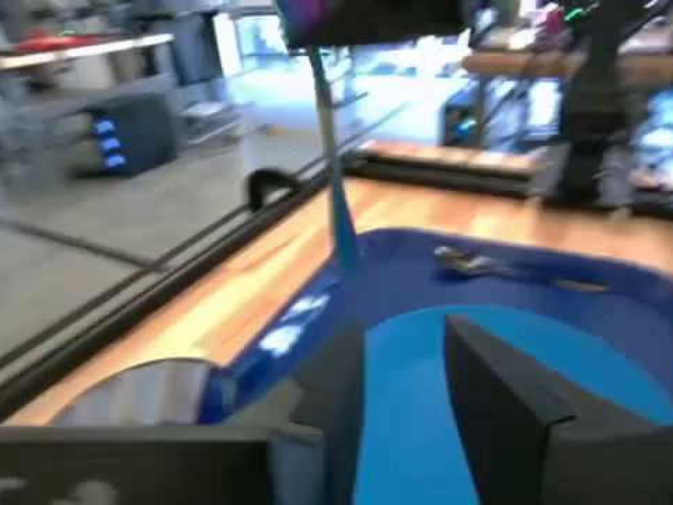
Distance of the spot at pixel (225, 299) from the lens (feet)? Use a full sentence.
The estimated depth of the spot at pixel (225, 299) from the camera is 1.6 ft.

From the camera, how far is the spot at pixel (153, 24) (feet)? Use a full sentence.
The camera sees the spot at pixel (153, 24) at a depth of 12.8 ft.

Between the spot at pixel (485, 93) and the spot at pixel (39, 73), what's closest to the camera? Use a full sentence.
Of the spot at pixel (485, 93) and the spot at pixel (39, 73), the one in front from the camera's view is the spot at pixel (485, 93).

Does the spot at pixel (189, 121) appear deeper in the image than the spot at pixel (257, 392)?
yes

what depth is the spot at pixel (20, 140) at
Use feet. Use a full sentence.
Measured from the camera, the spot at pixel (20, 140) is 11.1 ft away.

